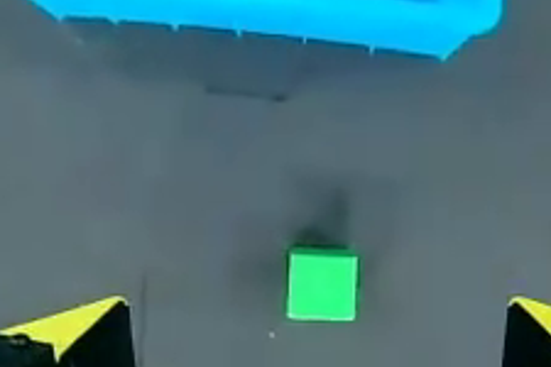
1. Give the depth of the green cube relative to the camera. Answer in a sentence.
The picture puts the green cube at a depth of 8.5 inches.
2. What width must the gripper clear to close on the green cube? Answer in a sentence.
Width-wise, the green cube comes in at 1.2 inches.
